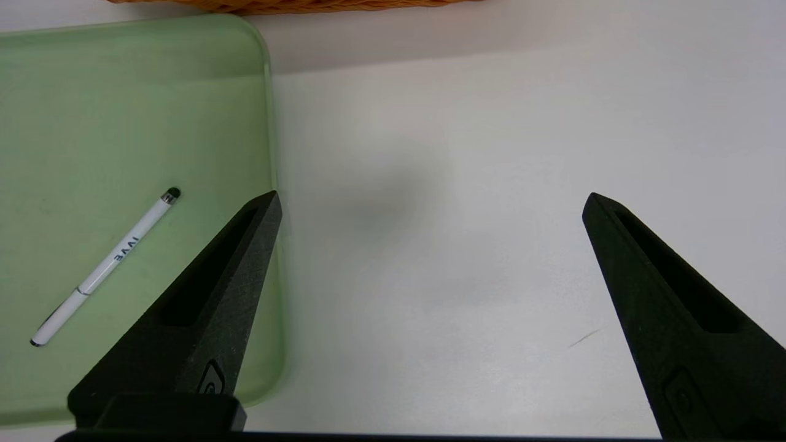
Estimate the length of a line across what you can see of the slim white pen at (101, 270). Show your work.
Physical span ≈ 14.0 cm
Edge pixels: (33, 345), (177, 188)
Apparent span = √((177 − 33)² + (345 − 188)²) = 213 px
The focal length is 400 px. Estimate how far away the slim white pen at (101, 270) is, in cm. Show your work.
Depth = focal length × physical span ÷ apparent span = 400 × 14.0 ÷ 213 = 26.3 cm
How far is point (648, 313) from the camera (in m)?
0.084
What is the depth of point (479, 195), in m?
0.281
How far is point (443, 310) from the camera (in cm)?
27.5
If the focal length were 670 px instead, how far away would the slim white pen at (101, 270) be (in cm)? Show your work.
Depth = focal length × physical span ÷ apparent span = 670 × 14.0 ÷ 213 = 44.0 cm
